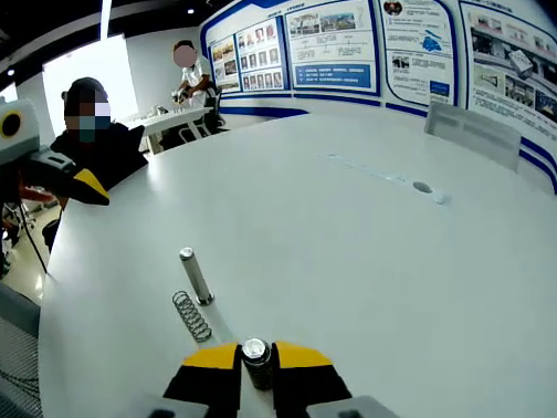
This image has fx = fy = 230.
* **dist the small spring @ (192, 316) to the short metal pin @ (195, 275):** 38 millimetres.
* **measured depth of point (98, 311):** 171 millimetres.
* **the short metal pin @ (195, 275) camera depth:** 170 millimetres.
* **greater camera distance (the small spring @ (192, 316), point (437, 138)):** Point (437, 138).
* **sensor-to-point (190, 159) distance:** 563 millimetres.
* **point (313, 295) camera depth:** 191 millimetres.
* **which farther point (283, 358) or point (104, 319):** Point (104, 319).
